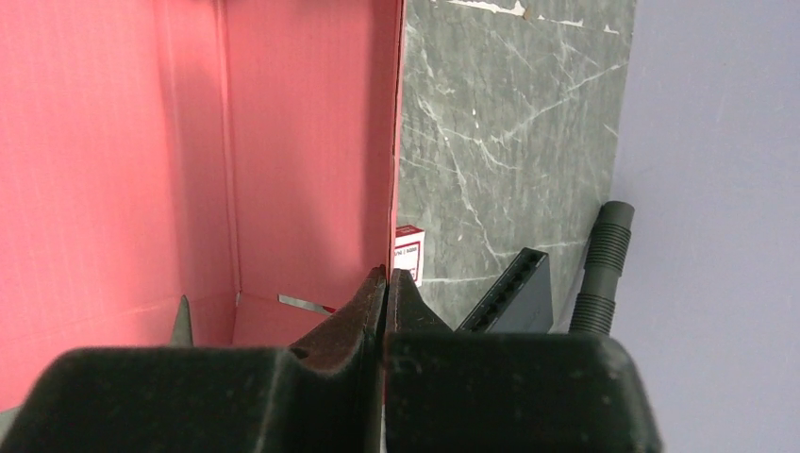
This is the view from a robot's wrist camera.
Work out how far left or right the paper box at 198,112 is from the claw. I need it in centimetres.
Probably 7.5 cm to the left.
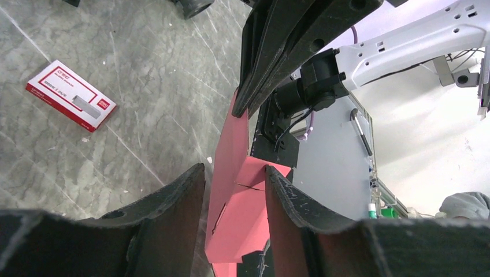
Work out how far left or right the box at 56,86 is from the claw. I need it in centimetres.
Probably 17.7 cm to the left.
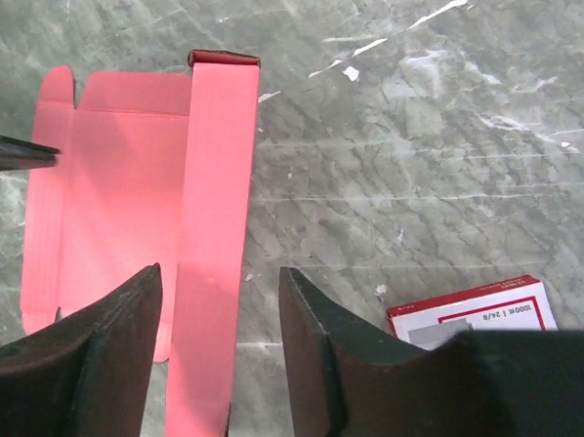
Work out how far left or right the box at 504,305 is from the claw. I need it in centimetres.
Probably 12.7 cm to the right.
